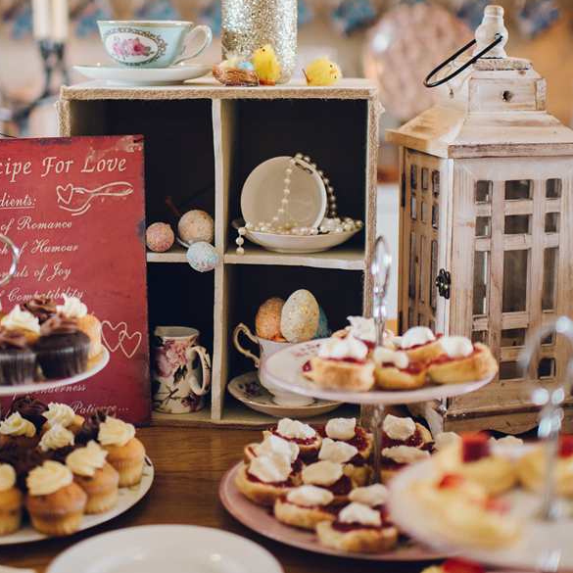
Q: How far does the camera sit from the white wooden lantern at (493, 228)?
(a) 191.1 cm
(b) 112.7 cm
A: (b)
